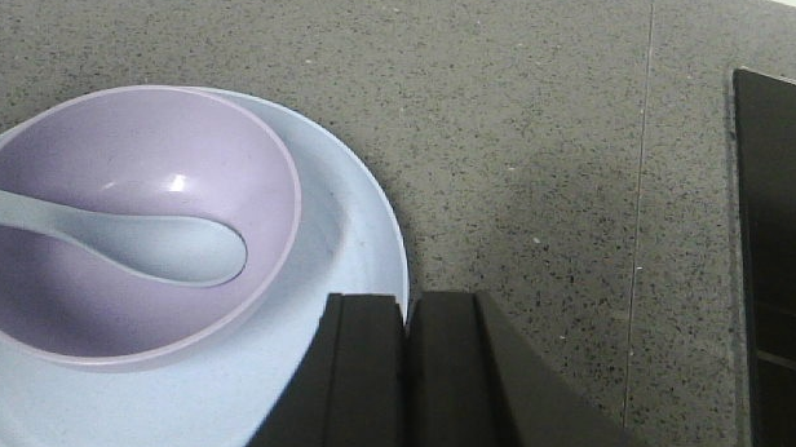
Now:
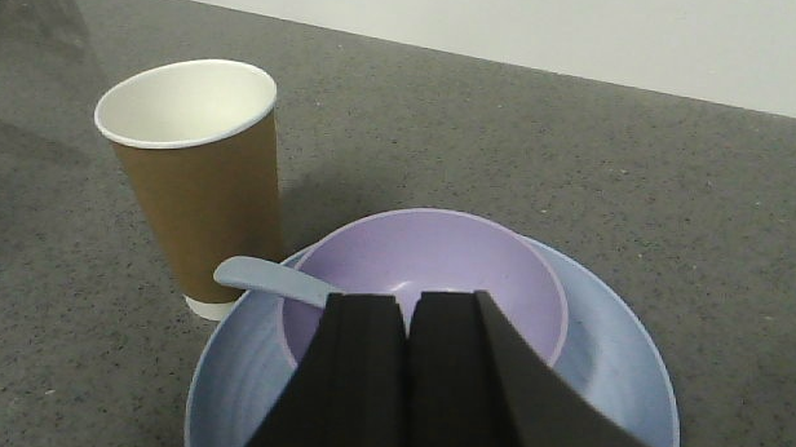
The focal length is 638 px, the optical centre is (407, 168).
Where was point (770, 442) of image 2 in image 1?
[496, 293]
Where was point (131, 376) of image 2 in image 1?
out of view
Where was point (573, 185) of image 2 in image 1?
[341, 28]
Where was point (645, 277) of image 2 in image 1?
[404, 133]
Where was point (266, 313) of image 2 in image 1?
out of view
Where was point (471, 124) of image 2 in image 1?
out of view
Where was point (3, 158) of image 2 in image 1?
out of view
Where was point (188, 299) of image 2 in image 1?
out of view
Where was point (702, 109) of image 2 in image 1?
out of view
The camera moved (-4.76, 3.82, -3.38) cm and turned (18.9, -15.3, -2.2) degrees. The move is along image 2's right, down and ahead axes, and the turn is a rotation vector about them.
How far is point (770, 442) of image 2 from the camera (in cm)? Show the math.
Same point in image 1: (496, 293)
Lens distortion: small
With the camera's turn undone = (496, 293) rotated by (-18.9, 15.3, 2.2) degrees = (699, 568)
Shift in y = 568 - 442 = 126 px
Pixels from centre = 568 - 168 = 400 px
Depth = (focal length * move down - pixels from centre * move ahead) / shift = (638 * 3.82 - 400 * (-3.38)) / 126 = (2437.16 - (-1352)) / 126 = 3789.16 / 126 = 30.1 cm
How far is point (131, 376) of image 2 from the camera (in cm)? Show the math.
Same point in image 1: out of view, so can't triangulate
Depth: about 33.8 cm
